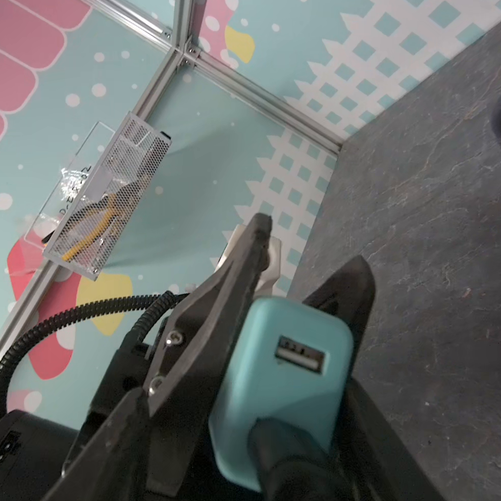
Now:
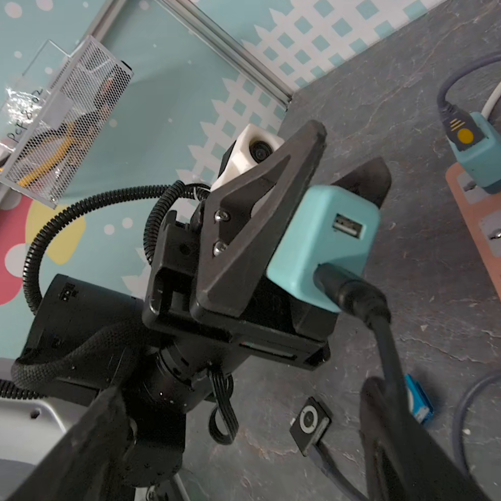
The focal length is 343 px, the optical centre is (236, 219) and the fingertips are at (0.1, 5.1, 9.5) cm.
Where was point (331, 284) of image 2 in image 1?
[264, 459]
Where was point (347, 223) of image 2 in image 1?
[301, 350]
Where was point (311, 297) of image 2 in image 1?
[242, 476]
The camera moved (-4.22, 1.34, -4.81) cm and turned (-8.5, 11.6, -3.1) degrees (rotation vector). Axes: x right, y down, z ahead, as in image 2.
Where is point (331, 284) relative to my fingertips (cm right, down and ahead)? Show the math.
Match in image 1: (264, 459)
Lens distortion: small
Corrected for the turn = (264, 459) rotated by (8.5, -11.6, 3.1) degrees = (184, 390)
Disparity in x = 184 - 331 = -147 px
Pixels from centre = 184 - 236 = -52 px
Depth = (focal length * move right - pixels from centre * move ahead) / disparity = (343 * (-4.22) - (-52) * (-4.81)) / (-147) = (-1447.46 - 250.12) / (-147) = -1697.58 / (-147) = 11.5 cm
Right of the camera ≈ 3.2 cm
Down from the camera ≈ 2.0 cm
Offset = (right, down, depth) - fingertips = (3.2, 2.0, 11.5) - (0.1, 5.1, 9.5) = (3.1, -3.1, 2.0) cm
Between the fingers? no
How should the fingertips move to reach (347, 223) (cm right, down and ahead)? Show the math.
Match in image 1: (301, 350)
Lens distortion: small
Corrected for the turn = (301, 350) rotated by (8.5, -11.6, 3.1) degrees = (224, 294)
Disparity in x = 224 - 347 = -123 px
Pixels from centre = 224 - 236 = -12 px
Depth = (focal length * move right - pixels from centre * move ahead) / disparity = (343 * (-4.22) - (-12) * (-4.81)) / (-123) = (-1447.46 - 57.72) / (-123) = -1505.18 / (-123) = 12.2 cm
Right of the camera = (x - centre x) * depth / focal length = (347 - 236) * 12.2 / 343 = 3.9 cm
Down from the camera = (y - centre y) * depth / focal length = (223 - 219) * 12.2 / 343 = 0.1 cm
Offset = (right, down, depth) - fingertips = (3.9, 0.1, 12.2) - (0.1, 5.1, 9.5) = (3.8, -5.0, 2.7) cm
Between the fingers? no
